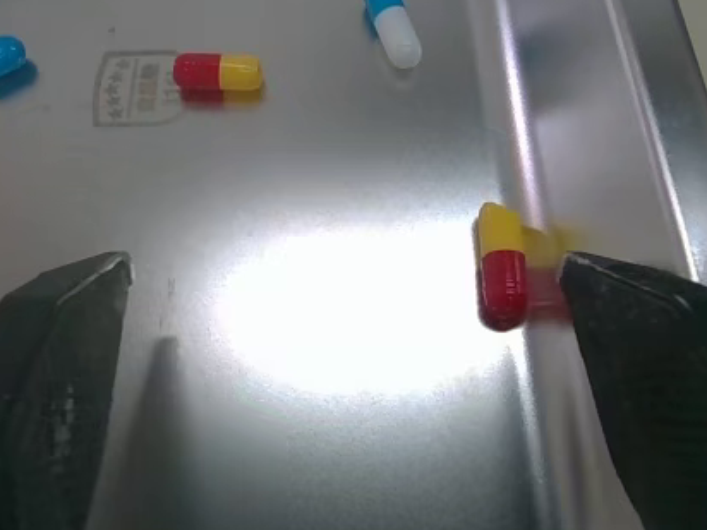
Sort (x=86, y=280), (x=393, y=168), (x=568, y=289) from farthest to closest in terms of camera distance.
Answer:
(x=393, y=168), (x=568, y=289), (x=86, y=280)

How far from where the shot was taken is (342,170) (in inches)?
5.26

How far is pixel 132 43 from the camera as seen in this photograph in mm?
147

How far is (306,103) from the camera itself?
0.140m

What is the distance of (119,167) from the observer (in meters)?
0.134

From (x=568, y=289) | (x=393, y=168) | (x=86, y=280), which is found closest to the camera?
(x=86, y=280)

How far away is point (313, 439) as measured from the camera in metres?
0.114

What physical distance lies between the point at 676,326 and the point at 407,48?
0.085m

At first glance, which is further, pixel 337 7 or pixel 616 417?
pixel 337 7

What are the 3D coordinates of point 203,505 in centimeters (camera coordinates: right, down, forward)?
(-2.4, 3.9, 11.0)

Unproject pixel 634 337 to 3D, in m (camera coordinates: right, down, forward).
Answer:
(0.034, 0.009, 0.087)

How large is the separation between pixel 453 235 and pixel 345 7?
0.060 m

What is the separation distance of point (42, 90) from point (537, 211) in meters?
0.108

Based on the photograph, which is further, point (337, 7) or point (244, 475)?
point (337, 7)

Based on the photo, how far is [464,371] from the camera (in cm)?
11.9

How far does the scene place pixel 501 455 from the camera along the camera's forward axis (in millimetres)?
114

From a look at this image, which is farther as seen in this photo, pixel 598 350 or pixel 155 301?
pixel 155 301

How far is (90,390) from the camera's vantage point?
0.269 ft

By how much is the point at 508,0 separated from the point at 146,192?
0.089m

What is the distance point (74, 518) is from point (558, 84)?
110 millimetres

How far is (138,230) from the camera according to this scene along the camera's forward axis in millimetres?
129

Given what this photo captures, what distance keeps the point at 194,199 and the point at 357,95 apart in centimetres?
4.1

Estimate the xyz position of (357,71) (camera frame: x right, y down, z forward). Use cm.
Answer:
(0.1, -4.2, 14.3)
